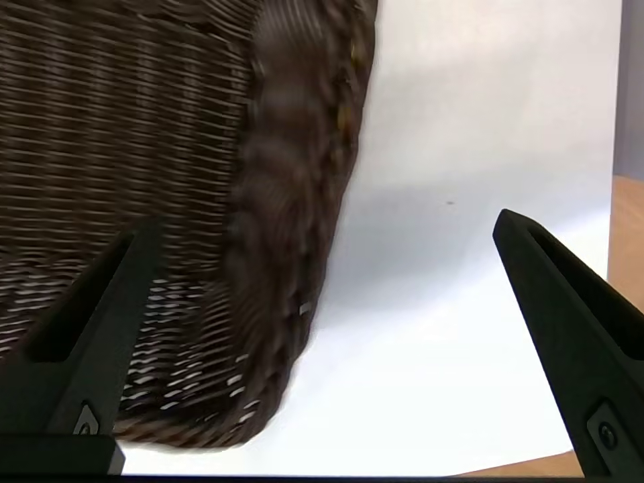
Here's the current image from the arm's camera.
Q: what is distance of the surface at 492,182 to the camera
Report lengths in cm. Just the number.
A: 29.0
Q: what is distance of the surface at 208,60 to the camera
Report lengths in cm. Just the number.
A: 22.3
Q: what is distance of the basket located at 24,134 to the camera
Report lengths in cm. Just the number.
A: 21.3
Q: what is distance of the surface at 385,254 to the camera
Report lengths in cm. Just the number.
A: 29.5
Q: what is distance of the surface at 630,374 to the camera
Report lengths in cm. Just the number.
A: 7.8
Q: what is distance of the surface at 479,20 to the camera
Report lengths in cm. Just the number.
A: 25.9
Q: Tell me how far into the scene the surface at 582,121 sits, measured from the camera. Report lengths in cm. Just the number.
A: 28.7
